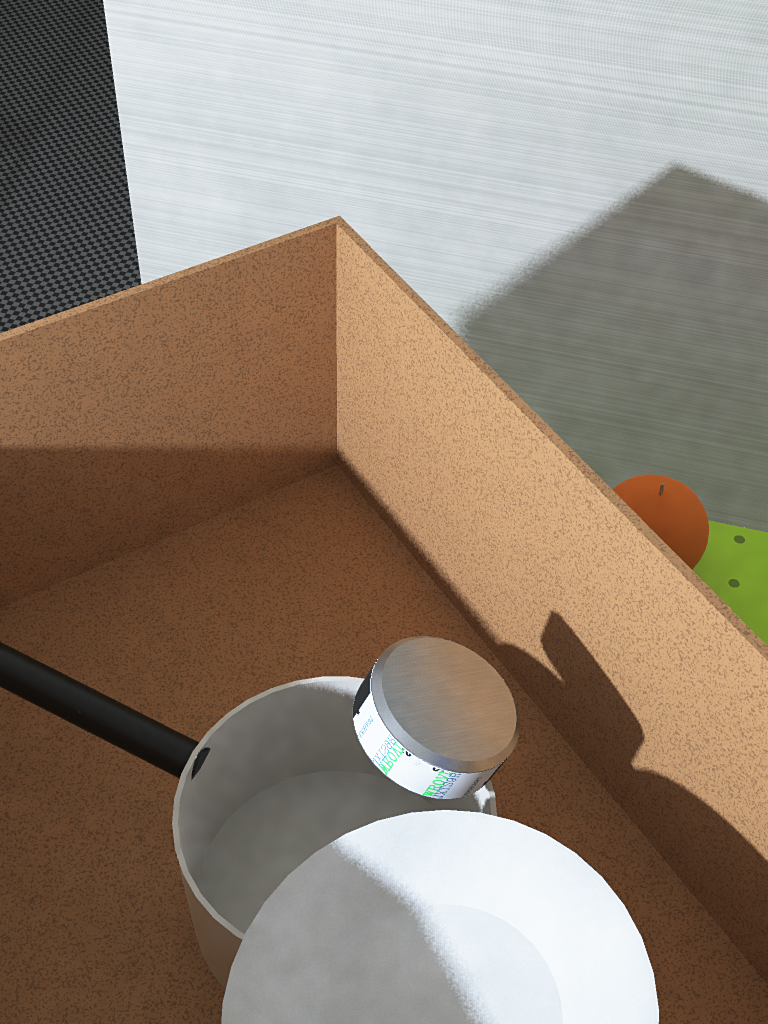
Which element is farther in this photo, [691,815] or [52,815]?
[52,815]

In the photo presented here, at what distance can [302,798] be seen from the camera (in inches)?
32.62

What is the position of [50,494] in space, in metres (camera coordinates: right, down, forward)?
(-0.214, -0.011, 0.882)

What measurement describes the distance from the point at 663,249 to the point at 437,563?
0.443 m

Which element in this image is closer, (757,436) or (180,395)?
(180,395)

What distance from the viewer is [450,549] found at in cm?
90.5

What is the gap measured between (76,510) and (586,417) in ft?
2.078

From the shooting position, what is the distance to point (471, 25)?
1111mm

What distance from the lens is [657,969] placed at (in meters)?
0.766

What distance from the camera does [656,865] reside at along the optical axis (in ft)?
2.652

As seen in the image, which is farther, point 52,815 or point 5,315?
point 5,315

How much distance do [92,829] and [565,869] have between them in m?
0.303

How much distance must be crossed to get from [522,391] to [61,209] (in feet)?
5.673

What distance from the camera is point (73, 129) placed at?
3.026 metres

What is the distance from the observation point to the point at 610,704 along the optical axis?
794 millimetres

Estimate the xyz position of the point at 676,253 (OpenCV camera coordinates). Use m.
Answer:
(0.258, -0.228, 1.215)

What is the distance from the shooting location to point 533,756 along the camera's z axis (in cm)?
85.7
